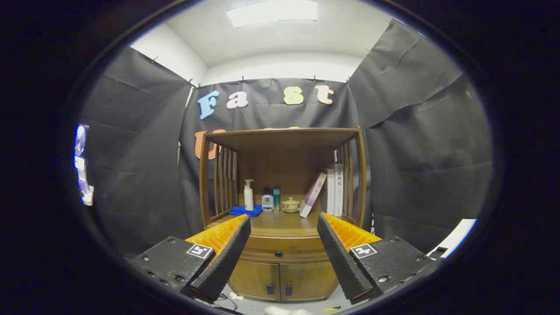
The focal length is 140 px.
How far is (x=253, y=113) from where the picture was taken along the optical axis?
49.81 inches

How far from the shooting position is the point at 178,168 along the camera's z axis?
1064mm

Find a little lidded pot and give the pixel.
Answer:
(290,204)

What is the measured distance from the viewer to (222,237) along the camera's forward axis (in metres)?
0.09

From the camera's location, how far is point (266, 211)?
718 mm

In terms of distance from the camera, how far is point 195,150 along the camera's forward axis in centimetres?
115.6

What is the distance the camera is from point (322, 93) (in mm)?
1276

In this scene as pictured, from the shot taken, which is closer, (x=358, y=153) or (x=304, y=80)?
(x=358, y=153)

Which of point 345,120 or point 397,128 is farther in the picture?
point 345,120

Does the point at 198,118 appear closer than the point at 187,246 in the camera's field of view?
No

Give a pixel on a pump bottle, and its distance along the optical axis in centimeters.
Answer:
(248, 194), 69.8 centimeters

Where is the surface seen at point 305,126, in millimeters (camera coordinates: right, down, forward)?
(185, -379, 1237)

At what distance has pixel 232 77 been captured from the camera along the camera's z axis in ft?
4.66

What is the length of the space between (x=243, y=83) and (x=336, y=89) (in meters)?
1.03

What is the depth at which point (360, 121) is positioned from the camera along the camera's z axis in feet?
3.93

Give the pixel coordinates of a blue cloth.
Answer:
(242, 211)

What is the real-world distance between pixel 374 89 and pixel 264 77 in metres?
1.24

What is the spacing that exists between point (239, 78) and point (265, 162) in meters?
1.42

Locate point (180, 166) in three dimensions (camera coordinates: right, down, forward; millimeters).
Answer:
(-978, 32, 1090)

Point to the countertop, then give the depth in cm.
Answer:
(280, 221), 56.3 cm

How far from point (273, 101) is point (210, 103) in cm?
67.2

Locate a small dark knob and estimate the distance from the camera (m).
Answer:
(278, 253), 0.383 m
